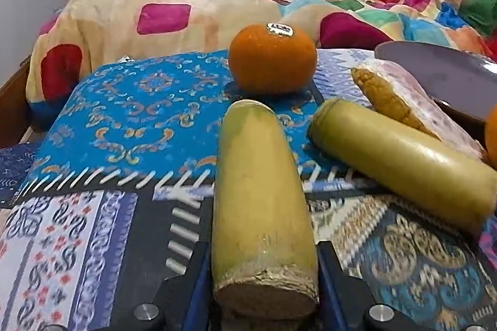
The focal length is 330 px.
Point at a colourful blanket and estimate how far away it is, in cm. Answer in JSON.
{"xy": [139, 10], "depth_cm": 51.1}
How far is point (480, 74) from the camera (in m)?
0.29
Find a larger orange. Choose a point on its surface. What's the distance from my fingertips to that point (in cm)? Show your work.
Where the fingertips would meet: pixel (265, 253), depth ~ 13.1 cm
Larger orange: pixel (271, 57), depth ~ 21.4 cm
Ahead = object depth - fingertip depth = 21.4 - 13.1 = 8.3 cm
Right of the fingertips ~ 0.4 cm
Down from the fingertips ~ -11.0 cm
Total distance = sqrt(ahead**2 + right**2 + down**2) = sqrt(8.3**2 + 0.4**2 + (-11.0)**2) = 13.8 cm
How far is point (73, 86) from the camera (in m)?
0.51
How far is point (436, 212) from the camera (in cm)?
14.0
